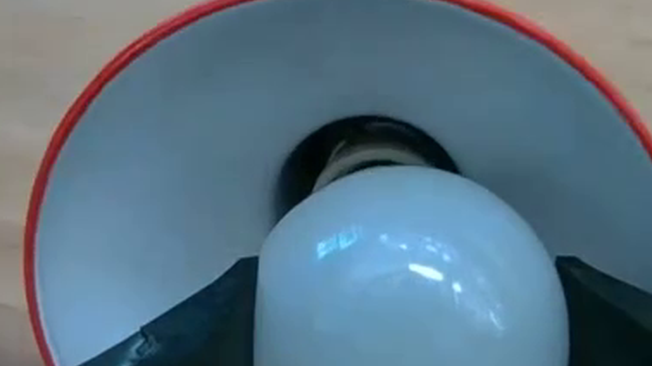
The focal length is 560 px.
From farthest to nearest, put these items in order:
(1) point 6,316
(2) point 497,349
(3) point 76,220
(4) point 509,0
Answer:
(1) point 6,316, (4) point 509,0, (3) point 76,220, (2) point 497,349

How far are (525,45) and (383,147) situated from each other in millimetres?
31

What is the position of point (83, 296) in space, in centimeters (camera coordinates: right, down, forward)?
(-4.6, 2.2, 10.9)

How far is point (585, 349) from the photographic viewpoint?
0.287ft

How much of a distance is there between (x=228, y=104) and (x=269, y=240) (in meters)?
0.026

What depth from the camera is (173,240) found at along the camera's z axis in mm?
112

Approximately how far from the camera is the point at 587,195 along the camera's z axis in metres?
0.094

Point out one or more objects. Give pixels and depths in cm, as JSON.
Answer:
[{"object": "red lamp shade", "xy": [144, 220], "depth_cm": 10.9}]

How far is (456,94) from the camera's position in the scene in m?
0.093

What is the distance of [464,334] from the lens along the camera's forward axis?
8.3 cm

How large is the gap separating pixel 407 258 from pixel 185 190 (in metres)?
0.047

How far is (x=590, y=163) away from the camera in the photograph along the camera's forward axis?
9.1cm

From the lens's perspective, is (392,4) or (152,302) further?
(152,302)

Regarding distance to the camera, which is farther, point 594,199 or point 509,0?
point 509,0

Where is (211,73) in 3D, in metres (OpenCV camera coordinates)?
(-0.020, -0.019, 0.099)

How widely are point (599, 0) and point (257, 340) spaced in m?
0.187

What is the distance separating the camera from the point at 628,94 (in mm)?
204

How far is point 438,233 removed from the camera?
8.7cm
